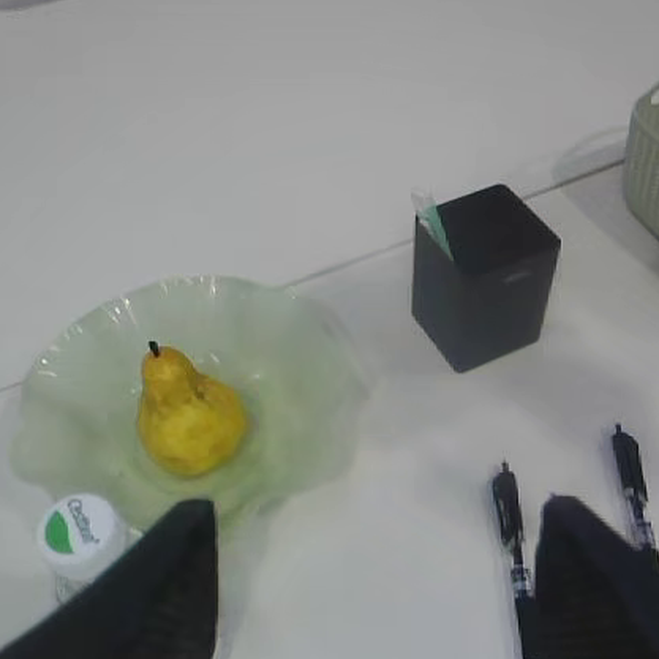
Should a person facing the camera turn left to look at the bottle seen at (81, 533)?
A) no B) yes
A
Would swinging the camera left bring the yellow pear closer to the middle of the image?
A) yes B) no
A
